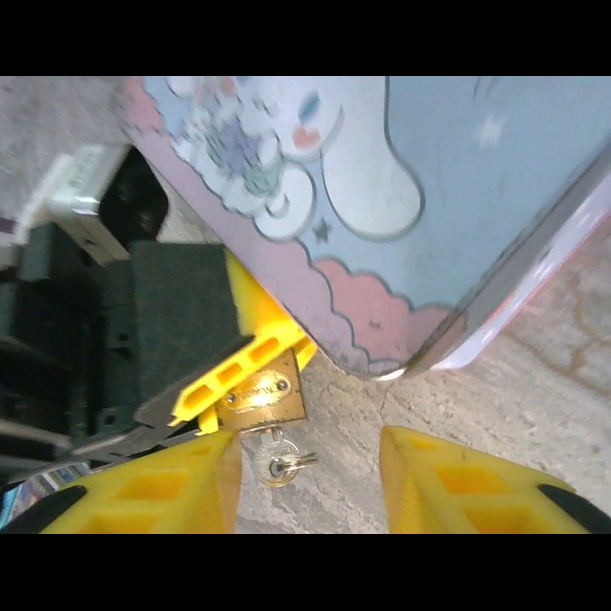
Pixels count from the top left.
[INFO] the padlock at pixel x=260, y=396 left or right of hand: left
